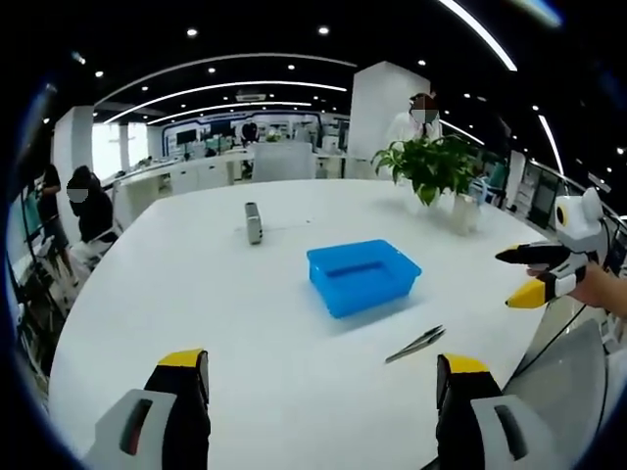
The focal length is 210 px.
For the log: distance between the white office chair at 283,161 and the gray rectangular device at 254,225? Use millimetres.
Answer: approx. 1327 millimeters
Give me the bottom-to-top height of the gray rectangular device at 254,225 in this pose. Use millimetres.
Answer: approx. 70 millimeters
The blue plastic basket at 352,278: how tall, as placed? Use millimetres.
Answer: approx. 52 millimeters
